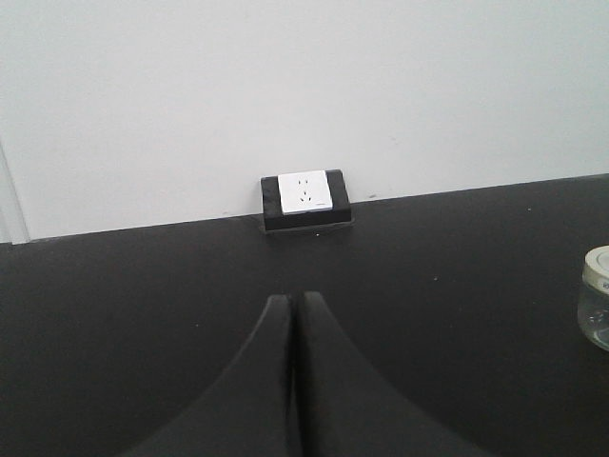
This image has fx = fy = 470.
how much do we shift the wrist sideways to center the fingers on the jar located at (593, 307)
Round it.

Right by 27 centimetres.

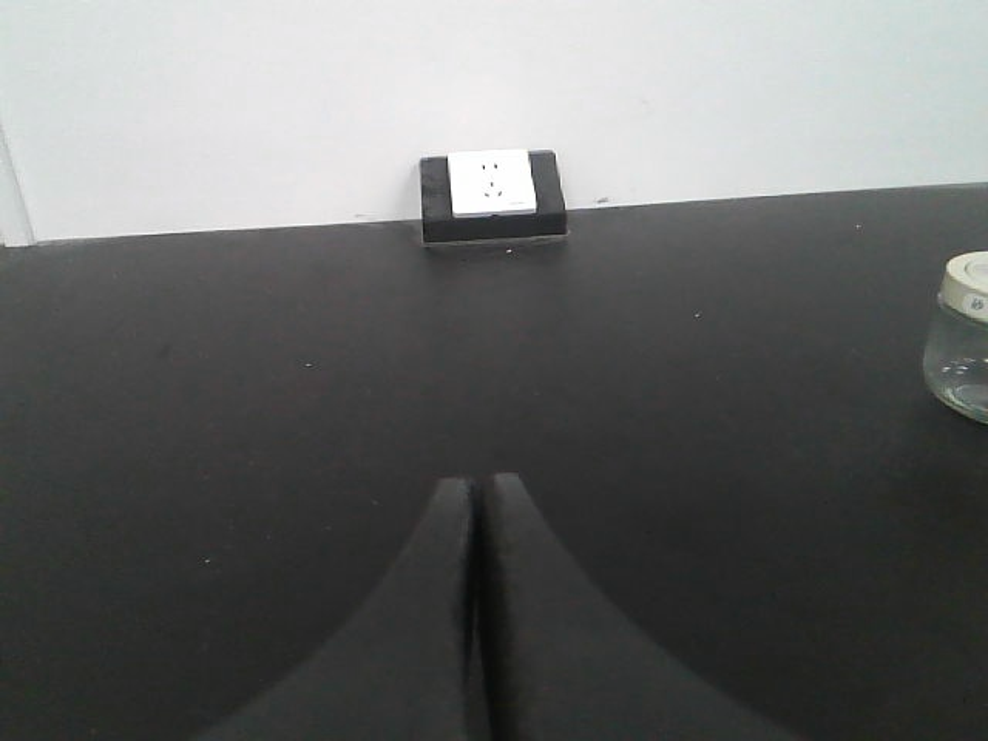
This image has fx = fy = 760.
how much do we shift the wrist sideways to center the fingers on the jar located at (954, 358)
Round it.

Right by 27 centimetres.

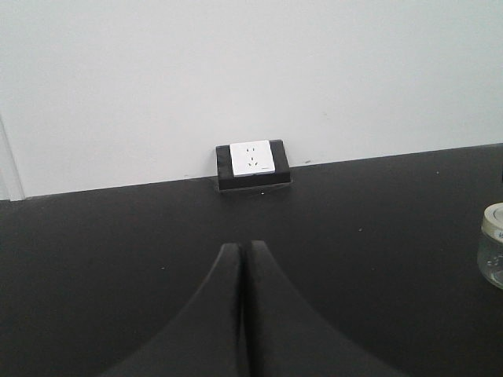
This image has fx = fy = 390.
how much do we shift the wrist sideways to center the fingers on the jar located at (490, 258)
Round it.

Right by 27 centimetres.

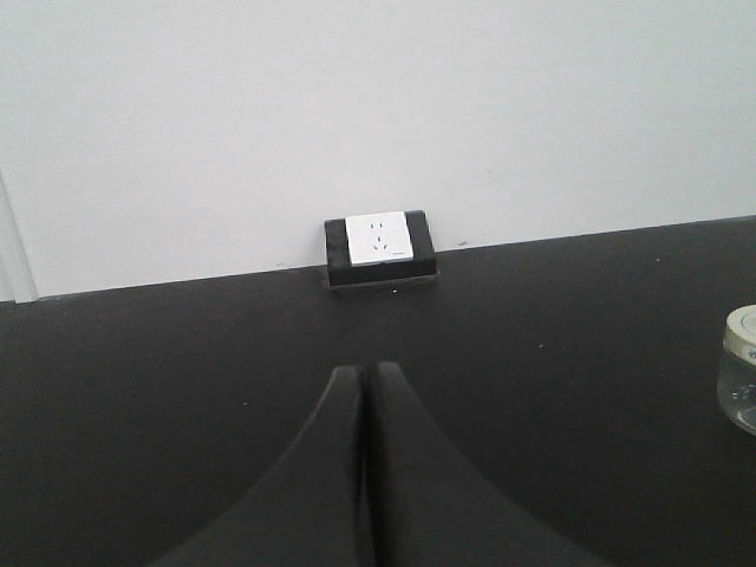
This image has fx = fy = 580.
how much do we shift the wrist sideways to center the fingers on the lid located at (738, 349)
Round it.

Right by 26 centimetres.

